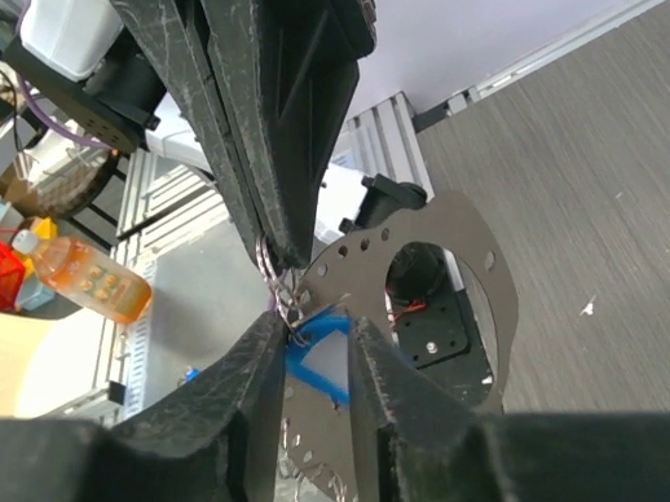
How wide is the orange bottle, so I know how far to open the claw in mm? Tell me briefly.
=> My estimate is 76 millimetres.
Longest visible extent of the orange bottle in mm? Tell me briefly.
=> I'd say 204 millimetres.
